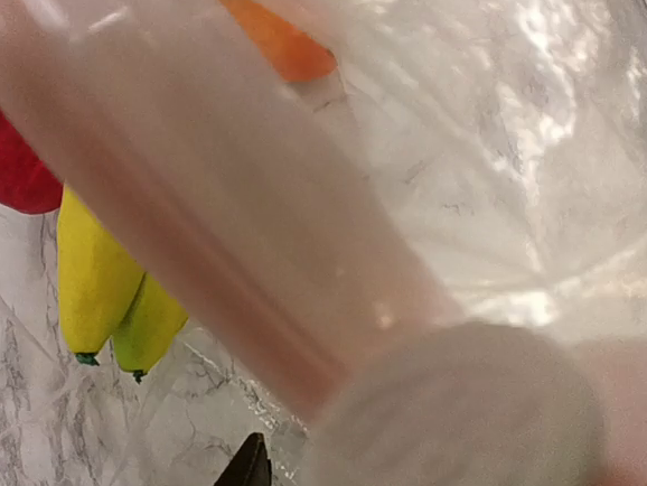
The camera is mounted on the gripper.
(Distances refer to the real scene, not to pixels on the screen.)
Prompt: Please determine how far apart the spot at <391, 100> and the spot at <493, 252> are. Use a full sentence.
Response: The distance separating the spot at <391, 100> and the spot at <493, 252> is roughly 8.1 centimetres.

Prompt: Compute the depth of the spot at <449, 243> in camera coordinates. Use a full sentence.
Response: The estimated depth of the spot at <449, 243> from the camera is 14.9 centimetres.

Prompt: In this picture, how far from the camera is the spot at <493, 252>? Use a full sentence.
Response: Measured from the camera, the spot at <493, 252> is 14.5 centimetres away.

Prompt: How far into the scene is the spot at <437, 95>, counting from the camera? Use a full sentence.
Response: In camera coordinates, the spot at <437, 95> has a depth of 15.9 centimetres.

Prompt: How far is it from the spot at <437, 95> over to the spot at <31, 296>? Use a full sentence.
Response: Taking depth into account, the spot at <437, 95> and the spot at <31, 296> are 26.1 centimetres apart.

Prompt: Which object, the spot at <77, 325> or the spot at <415, 133>, has more distance to the camera? Use a full sentence.
Response: Given the spot at <77, 325> and the spot at <415, 133>, the farther one from the lens is the spot at <415, 133>.

Prompt: What's the depth of the spot at <391, 100> in this frame? Use a full sentence.
Response: The camera is separated from the spot at <391, 100> by 16.3 centimetres.

